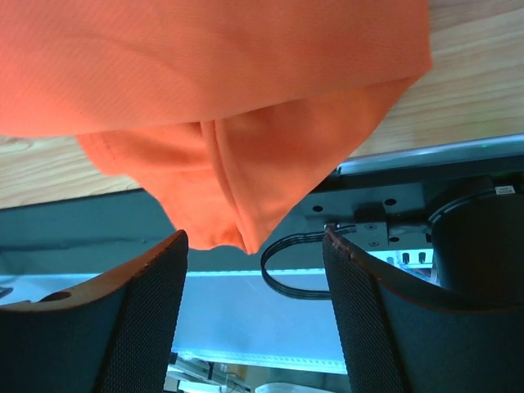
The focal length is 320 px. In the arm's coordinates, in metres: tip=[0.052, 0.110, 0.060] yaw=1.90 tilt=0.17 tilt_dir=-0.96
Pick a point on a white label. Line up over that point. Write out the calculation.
White label: at (503, 190)
Going straight down, the gripper lands at: (260, 214)
Gap right in the image ≈ 0.108 m
Gap up in the image ≈ 0.019 m
Image right, in the arm's axes = (cos(yaw), sin(yaw)) = (cos(1.90), sin(1.90)) = (-0.323, 0.946)
Image up, in the arm's axes = (-sin(yaw), cos(yaw)) = (-0.946, -0.323)
Move = gap right × image right + gap up × image up = 0.108 × (-0.323, 0.946) + 0.019 × (-0.946, -0.323) = (-0.053, 0.096) m
New position = tip + move = (0.052, 0.110) + (-0.053, 0.096) = (-0.001, 0.206) m
Length of the move = √((-0.053)² + 0.096²) = 0.110 m
Lined up before moving (within 0.02 m)? 0.110 ≥ 0.02, so no
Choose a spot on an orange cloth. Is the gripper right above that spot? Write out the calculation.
Orange cloth: at (228, 104)
Going straight down, the gripper lands at: (260, 214)
Gap right in the image ≈ -0.013 m
Gap up in the image ≈ 0.060 m
Image right, in the arm's axes = (cos(yaw), sin(yaw)) = (cos(1.90), sin(1.90)) = (-0.323, 0.946)
Image up, in the arm's axes = (-sin(yaw), cos(yaw)) = (-0.946, -0.323)
Move = gap right × image right + gap up × image up = -0.013 × (-0.323, 0.946) + 0.060 × (-0.946, -0.323) = (-0.053, -0.032) m
New position = tip + move = (0.052, 0.110) + (-0.053, -0.032) = (-0.001, 0.078) m
Length of the move = √((-0.053)² + (-0.032)²) = 0.062 m
Lined up (within 0.02 m)? 0.062 ≥ 0.02, so no
